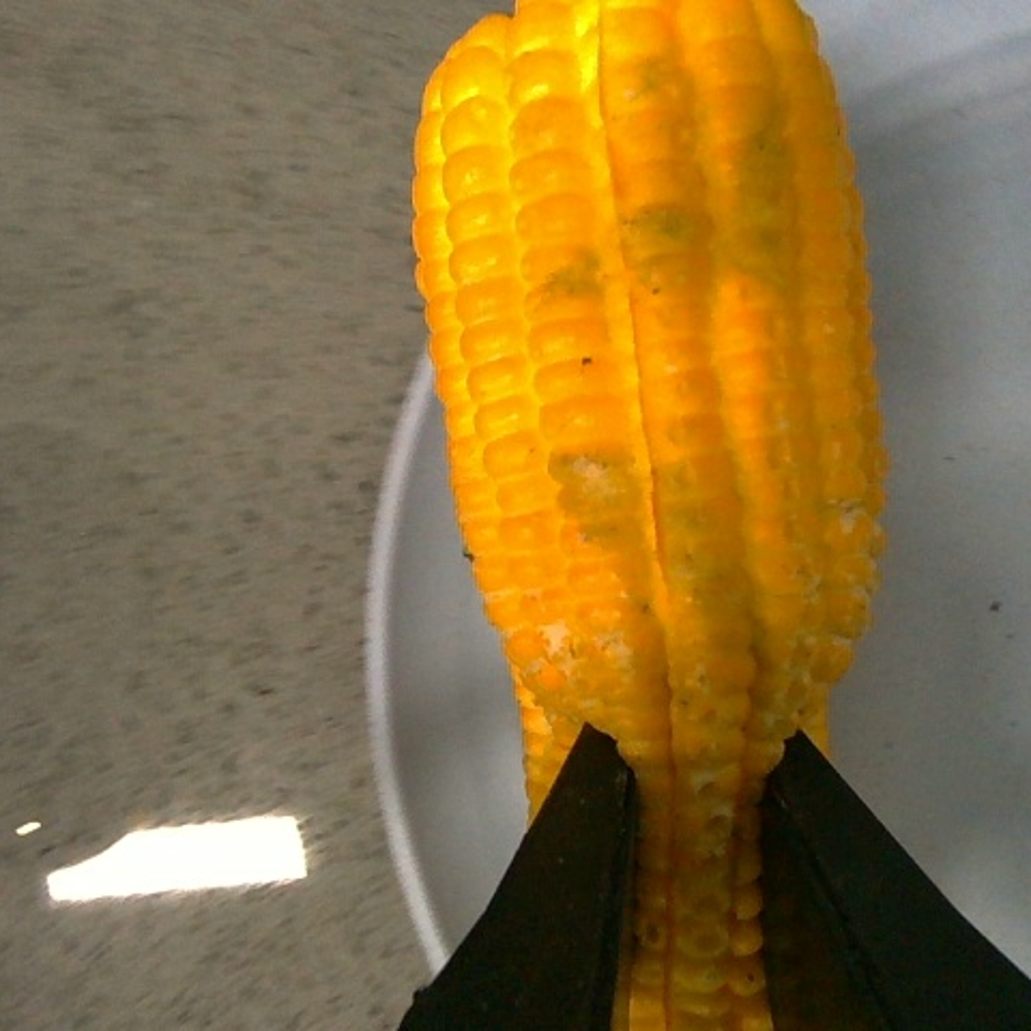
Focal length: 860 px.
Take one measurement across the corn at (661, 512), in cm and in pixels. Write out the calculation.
True size ≈ 4.5 cm
Opposite edges: (463, 531), (882, 491)
Size in the image = √((882 − 463)² + (531 − 491)²) = 421 px
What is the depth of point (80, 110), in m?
0.195
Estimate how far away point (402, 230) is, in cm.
16.7
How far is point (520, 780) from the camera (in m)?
0.139
